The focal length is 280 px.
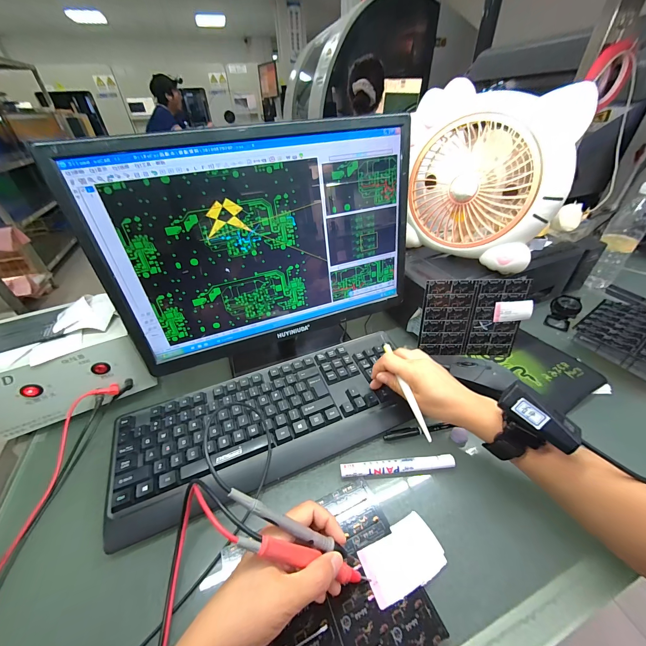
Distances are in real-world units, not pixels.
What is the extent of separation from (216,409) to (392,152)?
445 mm

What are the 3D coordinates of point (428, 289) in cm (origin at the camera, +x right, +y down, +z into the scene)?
(17.5, -5.6, 45.8)

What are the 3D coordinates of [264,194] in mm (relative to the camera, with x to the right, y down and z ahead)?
(-77, -169, 363)

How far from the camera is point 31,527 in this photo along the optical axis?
0.311 meters

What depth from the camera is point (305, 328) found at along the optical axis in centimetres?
47.1

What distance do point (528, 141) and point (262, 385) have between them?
515 millimetres

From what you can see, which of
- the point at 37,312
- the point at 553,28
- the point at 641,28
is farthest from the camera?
the point at 553,28

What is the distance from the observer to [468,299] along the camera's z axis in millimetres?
465

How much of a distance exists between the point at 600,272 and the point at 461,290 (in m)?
0.507

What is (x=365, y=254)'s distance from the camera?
458mm

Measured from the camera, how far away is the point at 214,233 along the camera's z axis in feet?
1.192

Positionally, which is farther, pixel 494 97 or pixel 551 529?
pixel 494 97

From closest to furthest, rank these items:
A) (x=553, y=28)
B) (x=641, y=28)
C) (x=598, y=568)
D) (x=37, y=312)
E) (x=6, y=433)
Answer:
(x=598, y=568)
(x=6, y=433)
(x=37, y=312)
(x=641, y=28)
(x=553, y=28)

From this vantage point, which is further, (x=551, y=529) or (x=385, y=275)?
(x=385, y=275)

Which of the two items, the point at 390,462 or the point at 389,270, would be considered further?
the point at 389,270

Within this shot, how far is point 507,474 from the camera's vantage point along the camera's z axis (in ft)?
1.149

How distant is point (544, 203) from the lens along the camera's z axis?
410mm

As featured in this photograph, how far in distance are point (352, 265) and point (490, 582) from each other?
412mm

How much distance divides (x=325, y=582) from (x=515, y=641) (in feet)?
0.593

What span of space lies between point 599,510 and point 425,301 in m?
0.311

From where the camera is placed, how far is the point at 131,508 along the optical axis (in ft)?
1.034

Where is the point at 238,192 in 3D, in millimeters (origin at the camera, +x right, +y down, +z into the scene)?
(-107, -166, 352)

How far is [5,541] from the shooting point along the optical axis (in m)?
0.316
